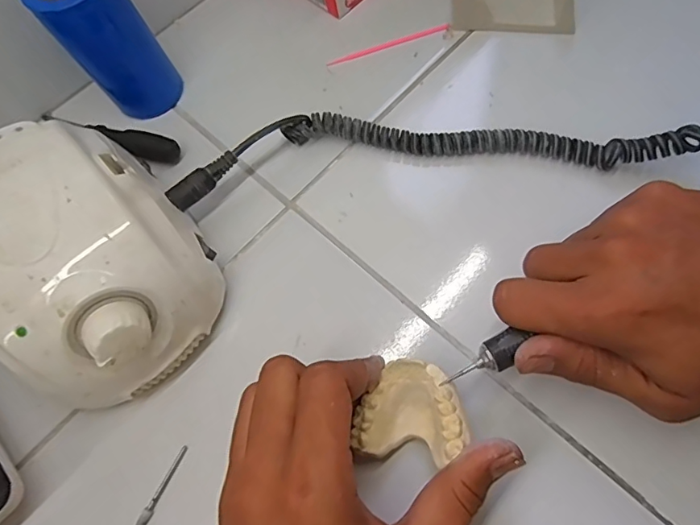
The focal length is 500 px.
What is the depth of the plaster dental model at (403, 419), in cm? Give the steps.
Edge pixels: (350, 432), (469, 432)
True span ≈ 5.9 cm
Span in the image = 469 - 350 = 119 px
Depth = focal length · true span / span in the image = 500 · 5.9 / 119 = 24.8 cm
